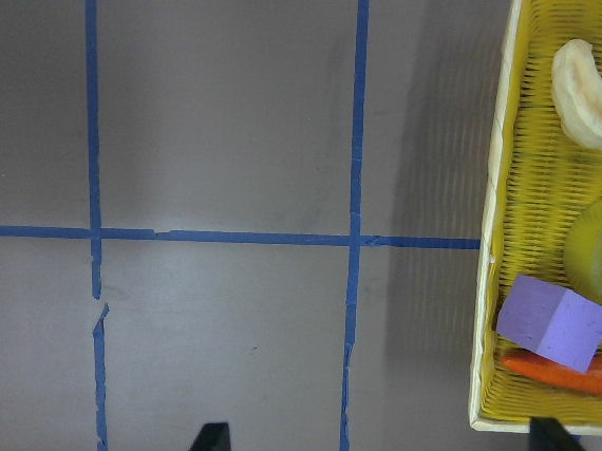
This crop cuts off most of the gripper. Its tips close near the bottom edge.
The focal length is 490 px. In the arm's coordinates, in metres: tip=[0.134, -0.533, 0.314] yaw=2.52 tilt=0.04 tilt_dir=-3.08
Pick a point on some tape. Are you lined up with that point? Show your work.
Tape: at (597, 229)
Going straight down, the gripper lands at: (345, 287)
Offset right in the picture ≈ 0.222 m
Offset up in the picture ≈ 0.053 m
Picture right, in the arm's axes = (cos(yaw), sin(yaw)) = (cos(2.52), sin(2.52)) = (-0.813, 0.582)
Picture up, in the arm's axes = (-sin(yaw), cos(yaw)) = (-0.582, -0.813)
Move = offset right × picture right + offset up × picture up = 0.222 × (-0.813, 0.582) + 0.053 × (-0.582, -0.813) = (-0.211, 0.086) m
New position = tip + move = (0.134, -0.533) + (-0.211, 0.086) = (-0.077, -0.447) m
Length of the move = √((-0.211)² + 0.086²) = 0.228 m
Lined up (within 0.02 m)? 0.228 ≥ 0.02, so no
